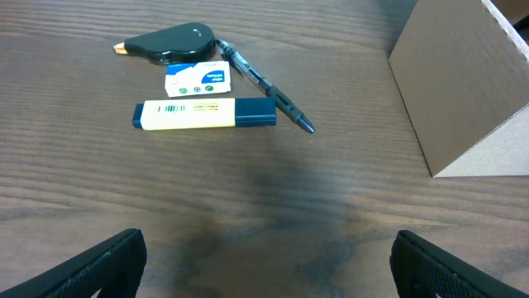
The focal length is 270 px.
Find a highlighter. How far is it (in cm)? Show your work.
Location: (180, 114)
Endpoints: (133, 115), (274, 111)
Size in pixels = sqrt((274 - 133)**2 + (115 - 111)**2) = 141 px
Actual size ~ 11.4 cm
Distance = focal length * actual size / size in pixels = 270 * 11.4 / 141 = 21.8 cm
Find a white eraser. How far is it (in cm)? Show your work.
Location: (193, 79)
Endpoints: (166, 81), (229, 76)
Size in pixels = sqrt((229 - 166)**2 + (81 - 76)**2) = 63 px
Actual size ~ 5.5 cm
Distance = focal length * actual size / size in pixels = 270 * 5.5 / 63 = 23.6 cm
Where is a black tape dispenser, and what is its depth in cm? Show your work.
Location: (180, 44)
Endpoints: (114, 48), (214, 40)
Size in pixels = sqrt((214 - 114)**2 + (48 - 40)**2) = 100 px
Actual size ~ 10.0 cm
Distance = focal length * actual size / size in pixels = 270 * 10.0 / 100 = 27.0 cm
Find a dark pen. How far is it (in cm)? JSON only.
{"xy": [232, 56], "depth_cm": 25.9}
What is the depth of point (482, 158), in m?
0.182
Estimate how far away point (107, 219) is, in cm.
18.5
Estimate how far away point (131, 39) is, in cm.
25.9
